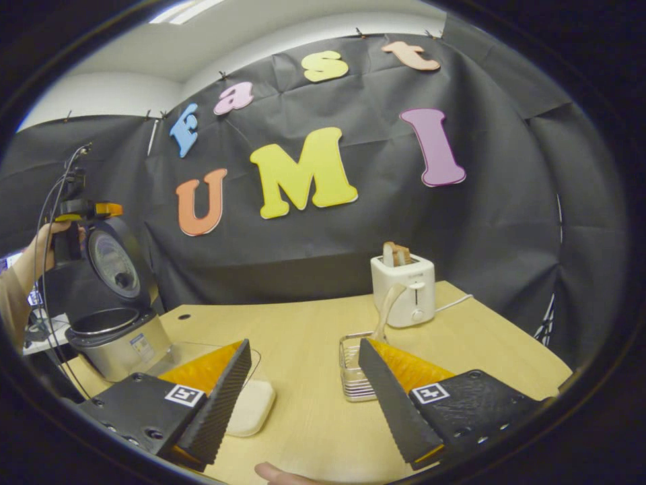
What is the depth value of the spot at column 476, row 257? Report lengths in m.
Approximately 0.622m.
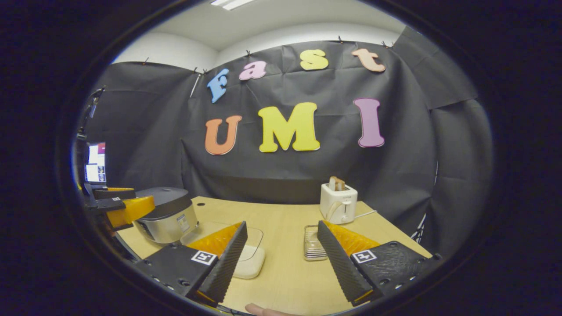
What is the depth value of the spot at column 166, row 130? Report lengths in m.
Approximately 0.828m.
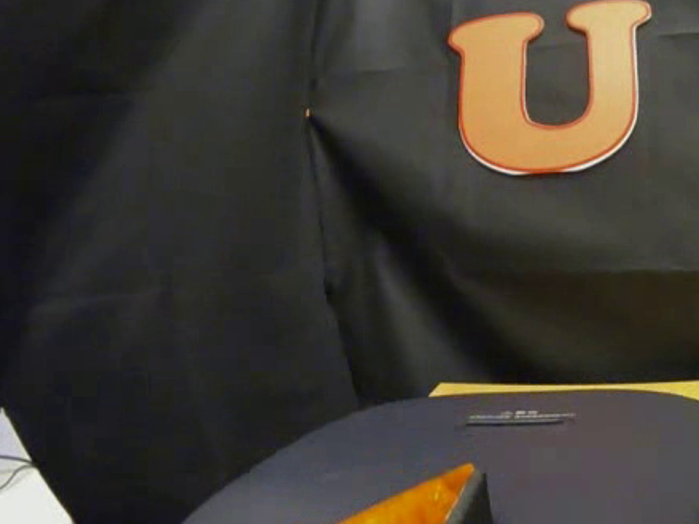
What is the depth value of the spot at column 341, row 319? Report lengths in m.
Approximately 0.859m.
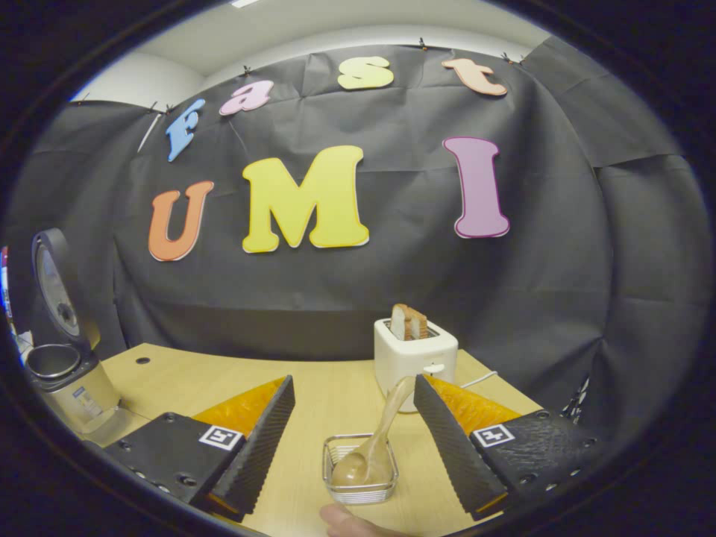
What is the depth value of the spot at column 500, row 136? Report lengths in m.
Approximately 0.530m.
